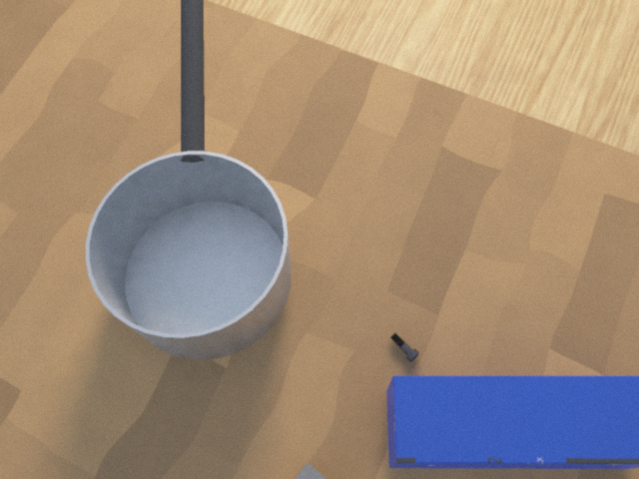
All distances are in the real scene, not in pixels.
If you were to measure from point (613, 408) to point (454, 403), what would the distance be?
0.403 feet

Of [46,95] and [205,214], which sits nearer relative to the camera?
[205,214]

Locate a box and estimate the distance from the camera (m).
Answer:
(513, 421), 0.494 m

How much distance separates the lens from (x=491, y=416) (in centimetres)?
49.6

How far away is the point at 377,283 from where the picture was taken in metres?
0.617

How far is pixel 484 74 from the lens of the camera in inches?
63.69

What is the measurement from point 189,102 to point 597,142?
422 millimetres

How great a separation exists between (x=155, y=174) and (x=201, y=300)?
127mm

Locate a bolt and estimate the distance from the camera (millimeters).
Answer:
[405, 347], 582 millimeters

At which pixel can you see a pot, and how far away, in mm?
[192, 237], 636 mm

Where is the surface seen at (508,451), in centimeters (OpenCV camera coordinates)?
(14.4, 16.2, 48.6)

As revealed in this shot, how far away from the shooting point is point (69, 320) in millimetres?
609

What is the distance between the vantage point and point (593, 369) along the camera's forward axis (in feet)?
1.904

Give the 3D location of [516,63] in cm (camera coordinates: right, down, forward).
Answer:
(50.4, -45.0, 162.9)

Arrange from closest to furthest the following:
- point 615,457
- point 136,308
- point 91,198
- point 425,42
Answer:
point 615,457
point 136,308
point 91,198
point 425,42

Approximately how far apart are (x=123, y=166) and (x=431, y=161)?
32.5 centimetres

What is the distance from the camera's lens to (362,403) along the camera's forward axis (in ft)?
1.881

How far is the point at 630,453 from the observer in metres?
0.483

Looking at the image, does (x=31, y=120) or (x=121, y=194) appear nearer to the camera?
(x=121, y=194)

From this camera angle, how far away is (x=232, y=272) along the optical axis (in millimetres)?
620
